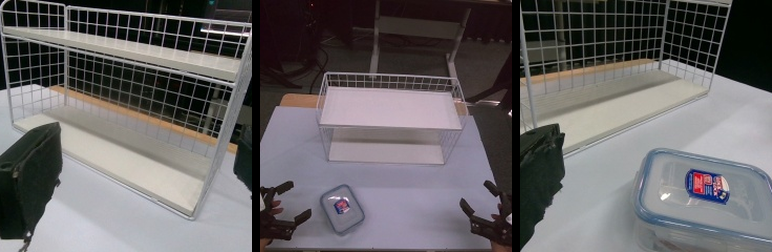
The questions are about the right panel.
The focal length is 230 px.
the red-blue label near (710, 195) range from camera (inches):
7.4
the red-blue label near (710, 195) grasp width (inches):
1.4
